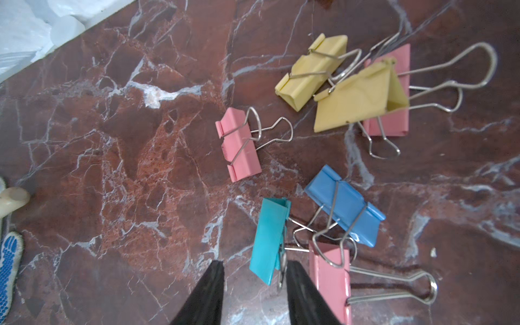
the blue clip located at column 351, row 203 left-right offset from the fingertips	2.6 inches to the right.
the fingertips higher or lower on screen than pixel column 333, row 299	Higher.
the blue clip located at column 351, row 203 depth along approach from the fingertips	1.5 inches.
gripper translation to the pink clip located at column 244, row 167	0.3 inches to the left, then 0.9 inches up, then 2.4 inches forward.
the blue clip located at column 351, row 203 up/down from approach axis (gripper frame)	0.4 inches up.
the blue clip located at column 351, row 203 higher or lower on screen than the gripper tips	Higher.
